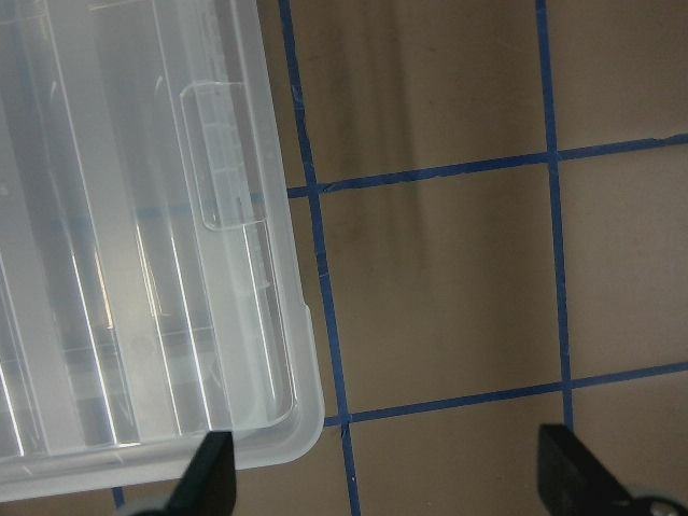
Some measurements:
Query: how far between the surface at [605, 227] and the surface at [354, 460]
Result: 351 millimeters
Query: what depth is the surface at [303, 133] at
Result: 473 millimeters
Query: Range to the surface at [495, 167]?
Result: 487 millimeters
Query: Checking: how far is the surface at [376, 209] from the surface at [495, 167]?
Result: 123 millimeters
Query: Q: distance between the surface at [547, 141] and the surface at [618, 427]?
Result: 316 millimeters
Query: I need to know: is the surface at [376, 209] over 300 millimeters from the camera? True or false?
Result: true
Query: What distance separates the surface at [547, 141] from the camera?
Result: 486 millimeters
